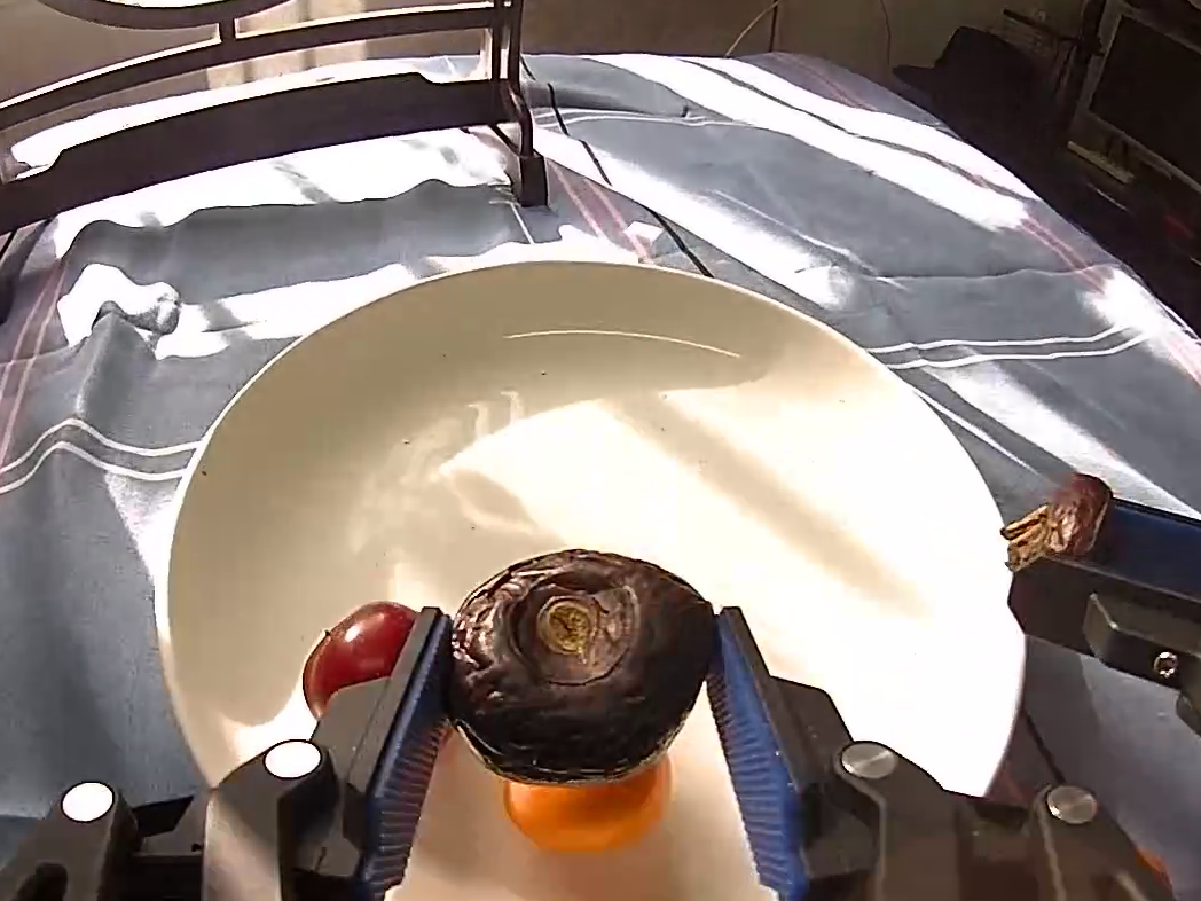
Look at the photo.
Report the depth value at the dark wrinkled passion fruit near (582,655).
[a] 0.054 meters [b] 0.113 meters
[b] 0.113 meters
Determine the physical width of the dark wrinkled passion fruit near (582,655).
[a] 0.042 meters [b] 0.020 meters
[a] 0.042 meters
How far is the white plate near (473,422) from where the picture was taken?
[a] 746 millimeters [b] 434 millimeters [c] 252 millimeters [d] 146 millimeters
[c] 252 millimeters
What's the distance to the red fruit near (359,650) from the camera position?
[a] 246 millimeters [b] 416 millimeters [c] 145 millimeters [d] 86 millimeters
[c] 145 millimeters
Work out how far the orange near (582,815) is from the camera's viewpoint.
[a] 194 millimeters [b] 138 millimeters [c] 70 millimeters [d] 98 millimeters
[b] 138 millimeters
